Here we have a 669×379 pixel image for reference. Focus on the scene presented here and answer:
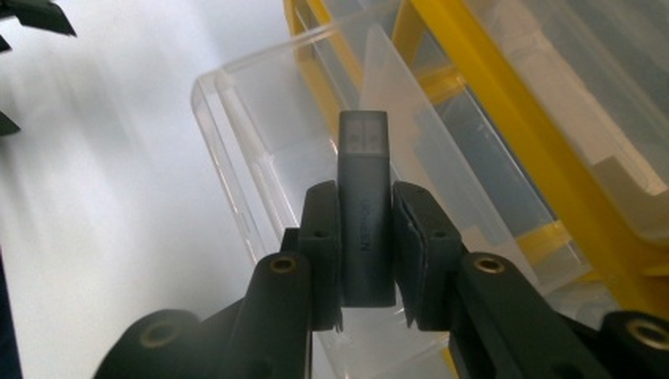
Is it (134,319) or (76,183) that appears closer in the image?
(134,319)

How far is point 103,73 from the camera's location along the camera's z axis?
355 millimetres

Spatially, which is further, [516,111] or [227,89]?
[227,89]

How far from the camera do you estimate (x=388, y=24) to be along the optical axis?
14.7 cm

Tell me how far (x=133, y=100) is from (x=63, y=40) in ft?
0.376

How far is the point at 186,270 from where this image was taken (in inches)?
11.64

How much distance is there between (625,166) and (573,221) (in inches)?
0.78

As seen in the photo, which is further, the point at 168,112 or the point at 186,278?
the point at 168,112

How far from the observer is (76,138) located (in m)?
0.332

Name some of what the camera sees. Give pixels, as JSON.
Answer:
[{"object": "small dark grey rectangular block", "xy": [365, 213]}, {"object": "pulled-out clear plastic drawer", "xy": [261, 149]}]

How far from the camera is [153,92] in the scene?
1.146 feet

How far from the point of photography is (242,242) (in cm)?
30.4

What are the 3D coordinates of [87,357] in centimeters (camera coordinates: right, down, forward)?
(-19.8, 13.6, 27.4)

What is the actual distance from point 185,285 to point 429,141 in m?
0.237

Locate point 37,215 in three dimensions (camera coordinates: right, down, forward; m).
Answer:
(-0.269, 0.024, 0.308)

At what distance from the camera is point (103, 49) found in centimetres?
36.5

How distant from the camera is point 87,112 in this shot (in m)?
0.341

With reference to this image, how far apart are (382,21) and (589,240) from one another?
0.111 metres
